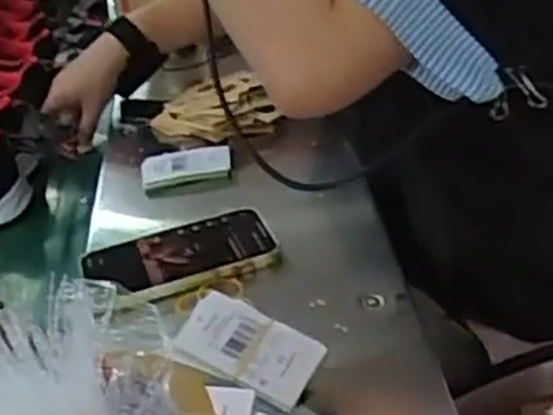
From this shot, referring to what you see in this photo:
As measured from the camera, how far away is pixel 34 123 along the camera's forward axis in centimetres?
87.5

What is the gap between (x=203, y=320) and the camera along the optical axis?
515 millimetres

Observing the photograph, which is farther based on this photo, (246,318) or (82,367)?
(246,318)

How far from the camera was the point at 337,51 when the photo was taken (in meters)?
0.522

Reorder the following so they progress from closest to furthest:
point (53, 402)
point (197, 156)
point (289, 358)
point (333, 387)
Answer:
point (53, 402), point (289, 358), point (333, 387), point (197, 156)

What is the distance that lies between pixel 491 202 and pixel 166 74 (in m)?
0.500

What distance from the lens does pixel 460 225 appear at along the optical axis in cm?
73.1

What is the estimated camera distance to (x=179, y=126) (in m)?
0.864

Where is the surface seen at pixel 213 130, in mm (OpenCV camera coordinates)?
(-61, -74, 822)

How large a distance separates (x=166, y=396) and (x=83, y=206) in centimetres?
51.4

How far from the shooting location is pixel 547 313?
2.687 feet

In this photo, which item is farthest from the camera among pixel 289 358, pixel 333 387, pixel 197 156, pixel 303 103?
pixel 197 156

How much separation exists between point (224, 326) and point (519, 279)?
0.373m

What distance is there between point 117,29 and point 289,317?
46.7 cm

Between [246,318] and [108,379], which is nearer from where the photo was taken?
[108,379]

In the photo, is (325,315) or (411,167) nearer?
(325,315)

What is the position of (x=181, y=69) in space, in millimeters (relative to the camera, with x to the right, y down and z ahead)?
(-117, -171, 1052)

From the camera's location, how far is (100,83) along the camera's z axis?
91.8cm

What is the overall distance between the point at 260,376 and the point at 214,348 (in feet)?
0.106

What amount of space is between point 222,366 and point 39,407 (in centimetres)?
17.6

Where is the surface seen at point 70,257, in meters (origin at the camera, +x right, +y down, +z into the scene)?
(-0.212, 0.052, 0.871)

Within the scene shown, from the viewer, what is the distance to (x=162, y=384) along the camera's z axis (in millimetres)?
358

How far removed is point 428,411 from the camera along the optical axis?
635 millimetres
